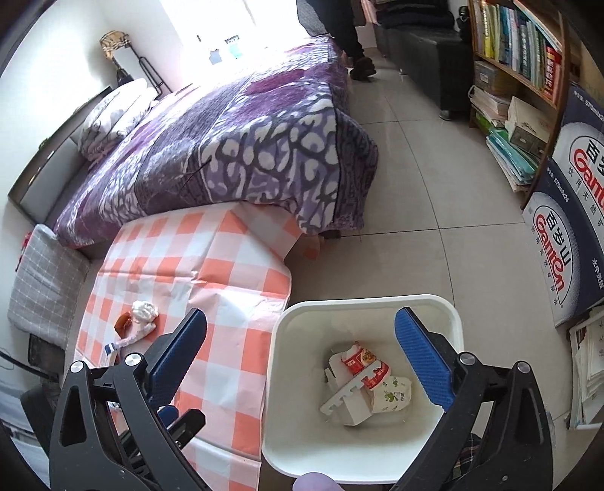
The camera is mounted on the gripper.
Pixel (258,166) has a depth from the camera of 40.5 cm.
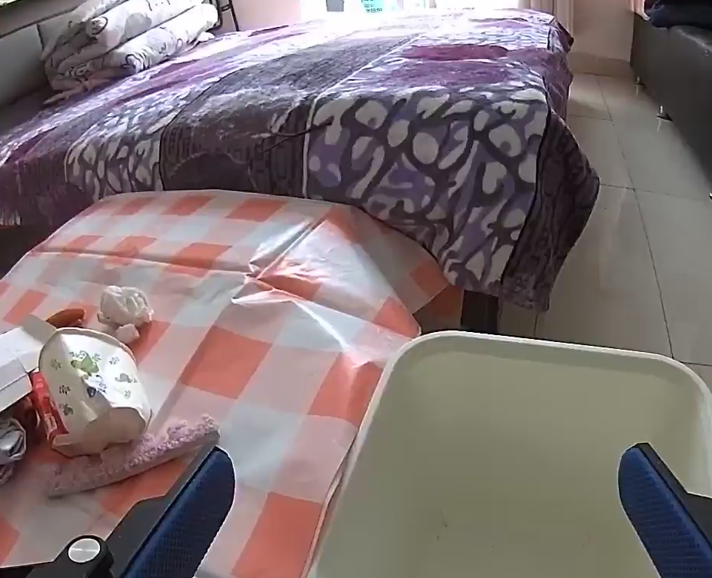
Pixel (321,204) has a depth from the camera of 54.5 cm.
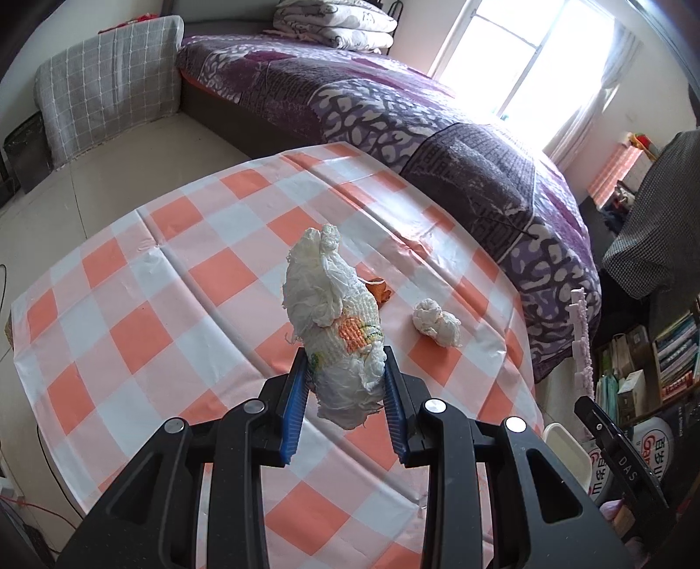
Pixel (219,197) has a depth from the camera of 31.5 cm.
